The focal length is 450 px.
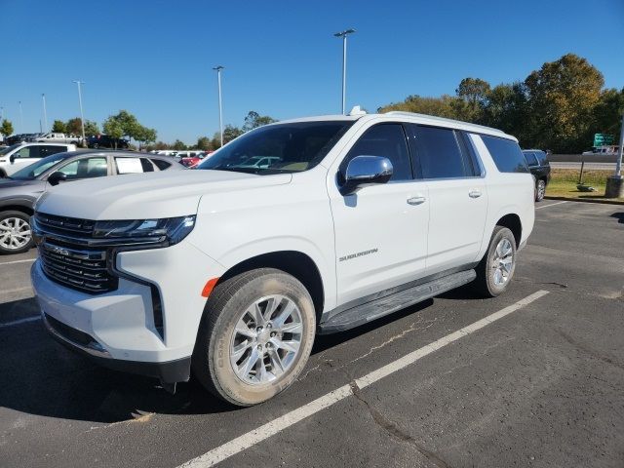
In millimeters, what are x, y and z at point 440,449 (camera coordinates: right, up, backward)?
(715, -1205, -2484)

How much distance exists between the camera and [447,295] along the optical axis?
17.2ft

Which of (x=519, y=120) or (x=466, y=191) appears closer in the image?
(x=466, y=191)

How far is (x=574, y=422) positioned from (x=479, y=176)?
2.56 meters

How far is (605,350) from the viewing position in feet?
12.4

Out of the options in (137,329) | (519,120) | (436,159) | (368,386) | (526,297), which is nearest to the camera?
(137,329)

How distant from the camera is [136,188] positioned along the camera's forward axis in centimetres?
264

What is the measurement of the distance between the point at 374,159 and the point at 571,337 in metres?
2.60

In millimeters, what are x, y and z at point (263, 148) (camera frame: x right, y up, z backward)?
(-408, 722, -3770)

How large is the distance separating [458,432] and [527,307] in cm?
268

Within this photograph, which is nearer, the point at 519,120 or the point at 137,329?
the point at 137,329

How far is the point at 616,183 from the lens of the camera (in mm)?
16188

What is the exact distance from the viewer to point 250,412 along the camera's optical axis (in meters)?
2.83

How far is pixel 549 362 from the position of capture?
3559 millimetres

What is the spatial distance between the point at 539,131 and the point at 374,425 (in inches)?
2199

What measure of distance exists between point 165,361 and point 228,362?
1.28 feet

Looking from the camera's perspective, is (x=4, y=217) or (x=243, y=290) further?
(x=4, y=217)

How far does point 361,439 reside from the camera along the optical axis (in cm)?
257

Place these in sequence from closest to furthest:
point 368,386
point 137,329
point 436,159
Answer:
1. point 137,329
2. point 368,386
3. point 436,159

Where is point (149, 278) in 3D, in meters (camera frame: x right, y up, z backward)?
(-0.84, -0.23, -2.31)

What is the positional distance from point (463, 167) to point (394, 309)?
5.83ft

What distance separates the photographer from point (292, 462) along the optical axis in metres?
2.39

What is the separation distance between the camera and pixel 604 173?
28.0 m
